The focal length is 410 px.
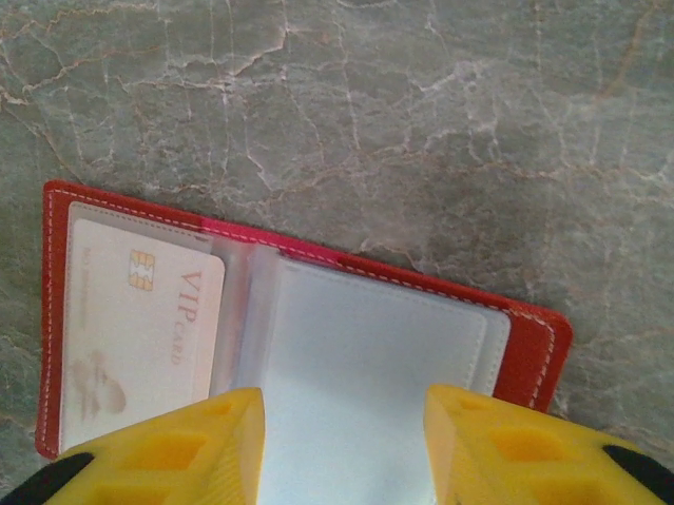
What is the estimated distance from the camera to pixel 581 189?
0.09 metres

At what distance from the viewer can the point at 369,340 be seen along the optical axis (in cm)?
11.2

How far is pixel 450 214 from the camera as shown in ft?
0.34

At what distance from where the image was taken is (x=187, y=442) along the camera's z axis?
7.1cm

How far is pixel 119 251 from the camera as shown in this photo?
13.3 centimetres

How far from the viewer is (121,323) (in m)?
0.14

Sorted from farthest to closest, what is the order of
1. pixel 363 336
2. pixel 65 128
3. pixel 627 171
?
1. pixel 65 128
2. pixel 363 336
3. pixel 627 171

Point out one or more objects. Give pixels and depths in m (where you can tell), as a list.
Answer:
- clear sleeve (358, 357)
- card holder (535, 355): 0.101 m

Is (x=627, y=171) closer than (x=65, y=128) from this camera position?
Yes

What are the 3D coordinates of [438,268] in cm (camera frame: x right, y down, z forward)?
(2.6, 0.4, 10.6)

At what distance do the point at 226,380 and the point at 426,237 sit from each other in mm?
75

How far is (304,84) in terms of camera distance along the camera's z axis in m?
0.11

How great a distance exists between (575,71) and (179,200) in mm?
110

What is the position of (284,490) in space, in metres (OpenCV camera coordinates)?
(-0.016, 0.074, 0.128)

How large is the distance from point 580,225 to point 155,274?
12.0 centimetres

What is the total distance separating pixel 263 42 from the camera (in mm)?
109

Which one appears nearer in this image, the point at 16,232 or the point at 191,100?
the point at 191,100

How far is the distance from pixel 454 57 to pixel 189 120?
7.5 centimetres
